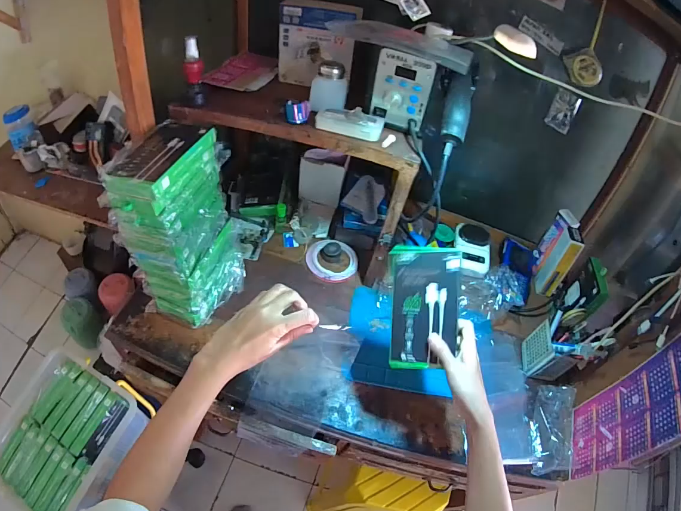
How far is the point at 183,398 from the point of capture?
0.347m

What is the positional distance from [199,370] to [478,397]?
0.323 meters

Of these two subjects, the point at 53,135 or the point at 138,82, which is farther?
the point at 53,135

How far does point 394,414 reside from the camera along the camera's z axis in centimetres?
57.1

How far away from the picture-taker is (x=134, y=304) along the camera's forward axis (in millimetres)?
606

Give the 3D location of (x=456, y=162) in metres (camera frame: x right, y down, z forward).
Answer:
(0.339, -0.264, 0.994)

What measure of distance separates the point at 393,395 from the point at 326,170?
56.8 cm

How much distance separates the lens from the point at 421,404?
58.4cm

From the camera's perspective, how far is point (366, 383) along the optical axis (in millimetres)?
596

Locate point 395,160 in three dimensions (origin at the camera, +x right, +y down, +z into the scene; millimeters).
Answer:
(80, -134, 505)

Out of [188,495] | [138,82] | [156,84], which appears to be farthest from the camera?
[188,495]

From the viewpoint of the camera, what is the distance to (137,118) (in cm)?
44.8

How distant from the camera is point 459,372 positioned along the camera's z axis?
1.366 feet

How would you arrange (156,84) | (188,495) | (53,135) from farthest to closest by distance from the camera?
(188,495) → (53,135) → (156,84)

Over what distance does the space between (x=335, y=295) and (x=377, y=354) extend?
0.537 ft

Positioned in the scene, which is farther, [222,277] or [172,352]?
[222,277]

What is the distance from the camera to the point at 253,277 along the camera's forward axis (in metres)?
0.705

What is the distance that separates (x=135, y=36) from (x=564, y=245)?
2.835ft

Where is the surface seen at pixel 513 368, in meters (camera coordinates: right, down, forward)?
(0.352, 0.218, 0.649)

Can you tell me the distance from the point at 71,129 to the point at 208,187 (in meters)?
0.606

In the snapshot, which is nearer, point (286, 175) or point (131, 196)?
point (131, 196)

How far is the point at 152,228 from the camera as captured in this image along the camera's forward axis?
1.494 feet

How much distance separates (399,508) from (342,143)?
0.822 meters
